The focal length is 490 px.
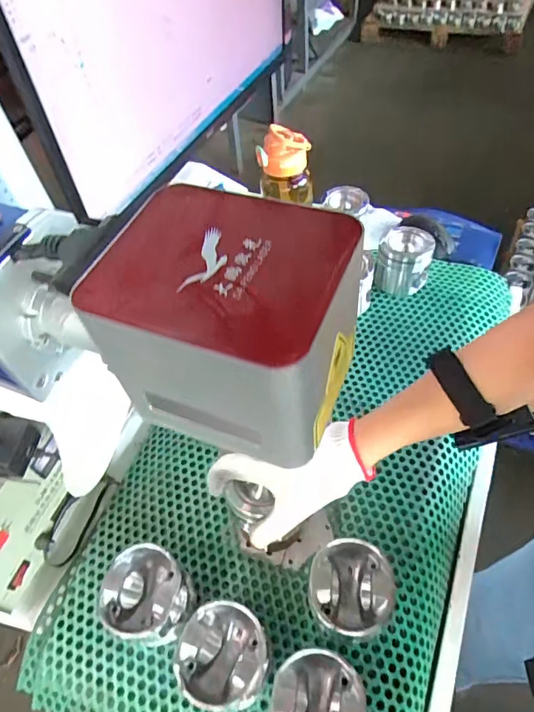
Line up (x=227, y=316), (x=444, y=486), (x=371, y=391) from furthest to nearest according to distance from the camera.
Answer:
(x=371, y=391), (x=444, y=486), (x=227, y=316)

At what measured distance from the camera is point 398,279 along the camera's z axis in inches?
27.89

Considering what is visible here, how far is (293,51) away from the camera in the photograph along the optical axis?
2.26 m

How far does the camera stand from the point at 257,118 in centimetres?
229.1

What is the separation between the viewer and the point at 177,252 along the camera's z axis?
0.24 metres

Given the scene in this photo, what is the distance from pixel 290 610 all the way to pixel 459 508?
23.9cm

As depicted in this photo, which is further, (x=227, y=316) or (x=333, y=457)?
(x=333, y=457)

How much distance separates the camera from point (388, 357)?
0.67m

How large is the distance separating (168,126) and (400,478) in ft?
3.62

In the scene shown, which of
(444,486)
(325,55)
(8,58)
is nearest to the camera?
(8,58)

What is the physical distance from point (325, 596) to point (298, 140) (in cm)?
64.7

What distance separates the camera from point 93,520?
57.5 centimetres

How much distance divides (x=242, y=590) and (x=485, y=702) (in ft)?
2.65

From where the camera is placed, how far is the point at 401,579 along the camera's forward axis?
0.50m

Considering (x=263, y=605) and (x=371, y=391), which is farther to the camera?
(x=371, y=391)

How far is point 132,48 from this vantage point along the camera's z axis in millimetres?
1037

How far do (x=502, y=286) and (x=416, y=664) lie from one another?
1.802 ft

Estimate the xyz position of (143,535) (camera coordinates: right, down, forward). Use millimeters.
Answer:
(-139, 203, 549)

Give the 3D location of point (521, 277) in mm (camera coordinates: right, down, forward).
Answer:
(757, -233, 1447)

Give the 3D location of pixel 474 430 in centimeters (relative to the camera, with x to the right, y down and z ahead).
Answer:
(17.8, 6.4, 41.7)

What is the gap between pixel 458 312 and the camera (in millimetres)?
707

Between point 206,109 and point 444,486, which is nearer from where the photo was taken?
point 444,486

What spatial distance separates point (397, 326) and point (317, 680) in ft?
1.48
